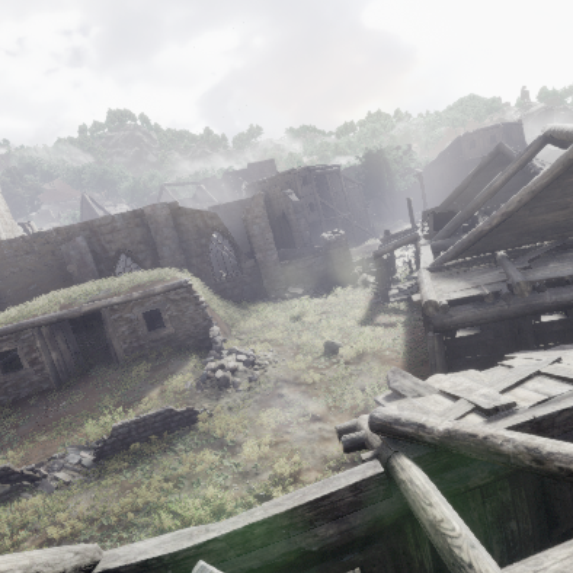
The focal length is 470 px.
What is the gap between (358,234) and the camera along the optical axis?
58.0 metres

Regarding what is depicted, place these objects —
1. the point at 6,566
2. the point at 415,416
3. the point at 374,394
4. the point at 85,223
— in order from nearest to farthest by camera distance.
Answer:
the point at 6,566 < the point at 415,416 < the point at 374,394 < the point at 85,223

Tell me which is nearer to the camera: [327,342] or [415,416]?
[415,416]

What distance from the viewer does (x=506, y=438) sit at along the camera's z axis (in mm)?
5200

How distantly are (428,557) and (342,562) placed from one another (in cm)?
131

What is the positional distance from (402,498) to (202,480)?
7.76 metres

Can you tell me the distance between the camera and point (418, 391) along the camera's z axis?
28.5 ft

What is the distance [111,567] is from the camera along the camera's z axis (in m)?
5.77

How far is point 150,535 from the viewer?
10.8 metres

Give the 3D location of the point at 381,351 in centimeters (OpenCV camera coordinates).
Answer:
(355, 243, 1670)

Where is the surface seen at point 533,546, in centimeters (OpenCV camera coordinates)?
(385, 406, 660)

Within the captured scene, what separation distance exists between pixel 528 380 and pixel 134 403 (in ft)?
44.2

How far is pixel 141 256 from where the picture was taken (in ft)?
90.2

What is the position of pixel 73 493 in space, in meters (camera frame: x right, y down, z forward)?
(-5.82, 5.76, 12.89)

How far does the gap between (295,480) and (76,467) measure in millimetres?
6759

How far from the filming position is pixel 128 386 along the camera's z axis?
17.8 metres

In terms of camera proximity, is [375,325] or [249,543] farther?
[375,325]

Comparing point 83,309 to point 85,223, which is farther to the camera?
point 85,223

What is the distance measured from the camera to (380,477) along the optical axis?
5922 millimetres

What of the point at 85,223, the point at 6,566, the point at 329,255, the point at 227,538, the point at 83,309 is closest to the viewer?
the point at 6,566

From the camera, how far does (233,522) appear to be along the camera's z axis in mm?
6042

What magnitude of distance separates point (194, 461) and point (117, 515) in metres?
2.31

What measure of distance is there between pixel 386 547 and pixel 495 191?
14.2 meters
